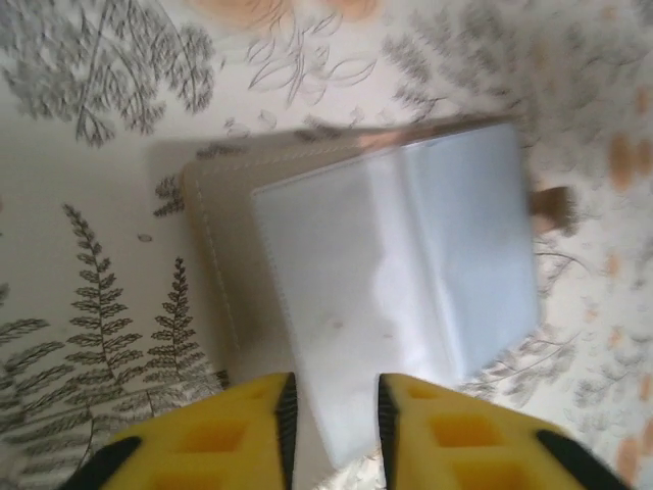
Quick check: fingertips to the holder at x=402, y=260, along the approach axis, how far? 0.053 meters
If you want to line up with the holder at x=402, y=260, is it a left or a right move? Right
